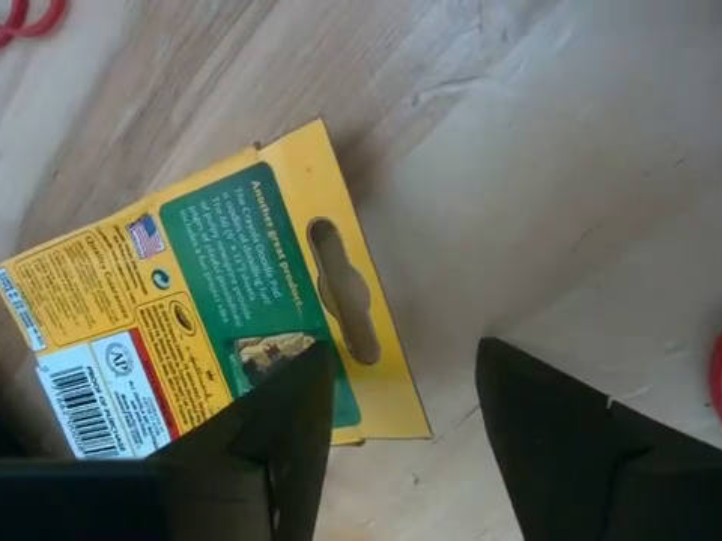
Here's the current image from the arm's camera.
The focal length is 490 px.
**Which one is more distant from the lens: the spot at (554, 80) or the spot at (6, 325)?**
The spot at (6, 325).

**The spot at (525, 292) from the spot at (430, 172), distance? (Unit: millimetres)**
About 33 mm.

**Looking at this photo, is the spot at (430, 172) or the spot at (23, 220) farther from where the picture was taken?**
The spot at (23, 220).

